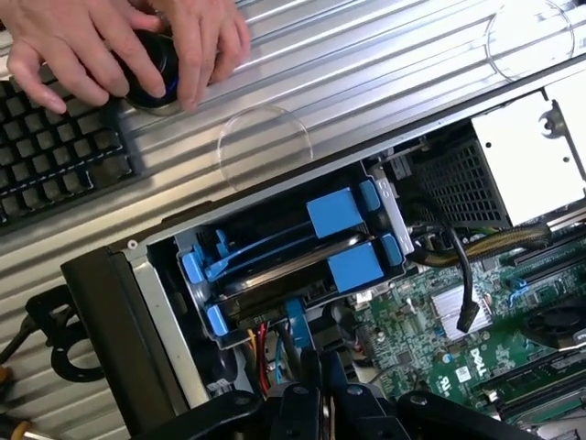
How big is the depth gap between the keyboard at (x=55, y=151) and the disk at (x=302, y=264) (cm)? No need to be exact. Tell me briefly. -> 11 cm, approximately.
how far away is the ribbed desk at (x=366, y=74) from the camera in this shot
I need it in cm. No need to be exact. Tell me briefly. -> The ribbed desk at (x=366, y=74) sits about 37 cm away.
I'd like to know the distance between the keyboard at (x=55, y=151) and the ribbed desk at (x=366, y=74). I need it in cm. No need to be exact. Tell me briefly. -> Somewhere around 31 cm.
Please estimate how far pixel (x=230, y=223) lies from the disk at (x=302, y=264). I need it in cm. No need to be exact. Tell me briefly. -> That's roughly 7 cm.
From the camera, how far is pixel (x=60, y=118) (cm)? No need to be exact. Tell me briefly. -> The camera is 32 cm from pixel (x=60, y=118).
